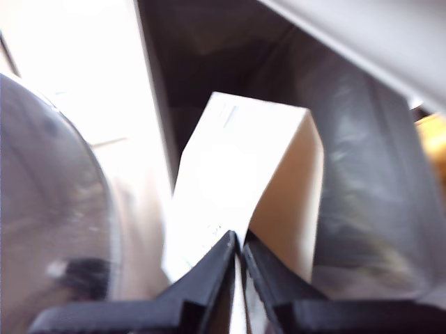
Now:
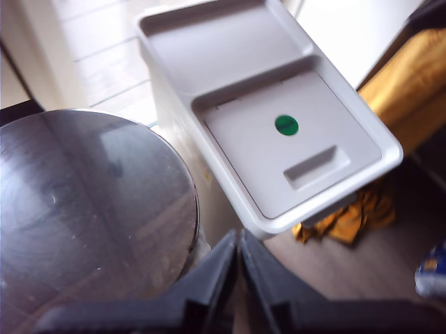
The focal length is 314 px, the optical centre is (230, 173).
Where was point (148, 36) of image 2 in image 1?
out of view
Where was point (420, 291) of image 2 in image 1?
out of view
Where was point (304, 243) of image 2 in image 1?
hidden
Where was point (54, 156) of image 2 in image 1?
out of view
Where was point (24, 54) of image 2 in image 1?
out of view
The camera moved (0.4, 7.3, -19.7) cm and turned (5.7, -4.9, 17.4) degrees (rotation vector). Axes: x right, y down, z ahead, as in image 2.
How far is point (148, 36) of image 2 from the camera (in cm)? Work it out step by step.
Match in image 1: out of view, so can't triangulate
Depth ≈ 47.0 cm
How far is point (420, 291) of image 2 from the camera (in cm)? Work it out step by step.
Match in image 1: out of view, so can't triangulate
Depth ≈ 112.3 cm
